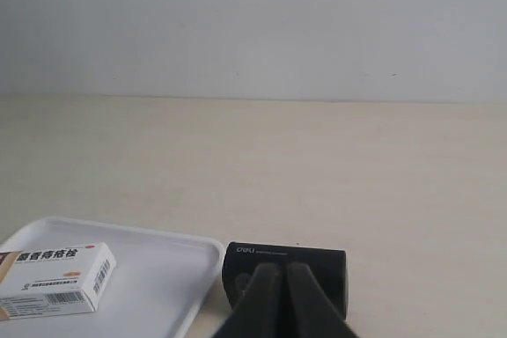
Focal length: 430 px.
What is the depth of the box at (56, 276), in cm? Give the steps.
Real size ≈ 6.5 cm
Opposite edges: (54, 248), (60, 315)
Size in pixels = √((60 - 54)² + (315 - 248)²) = 67 px
Distance = focal length · real size / size in pixels = 430 · 6.5 / 67 = 41.7 cm
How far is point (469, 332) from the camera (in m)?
0.333
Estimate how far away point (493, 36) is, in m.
0.532
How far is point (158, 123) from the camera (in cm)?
69.3
